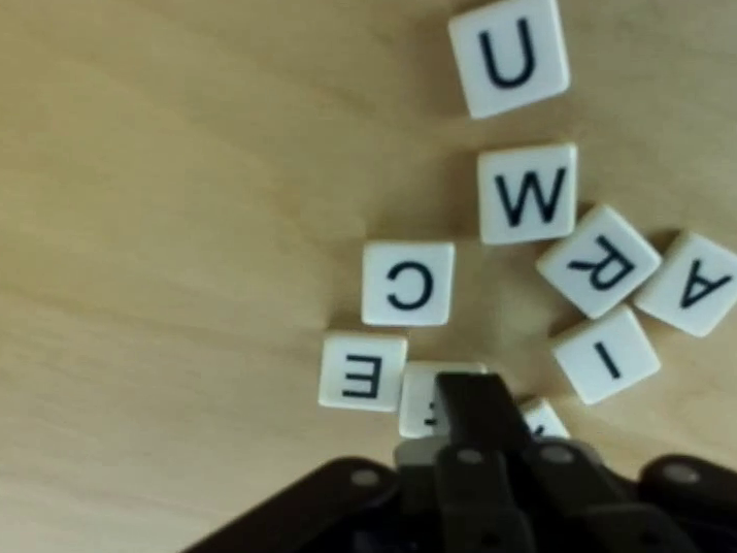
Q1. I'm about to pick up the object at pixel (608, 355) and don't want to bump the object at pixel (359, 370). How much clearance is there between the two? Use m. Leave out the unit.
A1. 0.033

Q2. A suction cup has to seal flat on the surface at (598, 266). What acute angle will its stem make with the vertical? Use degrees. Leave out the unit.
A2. 2

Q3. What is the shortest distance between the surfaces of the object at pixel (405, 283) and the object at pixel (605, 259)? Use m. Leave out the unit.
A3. 0.017

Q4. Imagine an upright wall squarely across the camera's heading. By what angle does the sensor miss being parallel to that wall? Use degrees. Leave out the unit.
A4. 65

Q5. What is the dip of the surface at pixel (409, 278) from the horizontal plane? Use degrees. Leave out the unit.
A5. 1

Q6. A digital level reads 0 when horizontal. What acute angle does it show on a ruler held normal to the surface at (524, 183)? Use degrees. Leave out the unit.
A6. 88

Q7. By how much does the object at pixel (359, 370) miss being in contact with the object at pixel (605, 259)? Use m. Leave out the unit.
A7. 0.032

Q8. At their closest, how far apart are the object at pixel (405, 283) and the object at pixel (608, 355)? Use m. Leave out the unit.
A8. 0.026

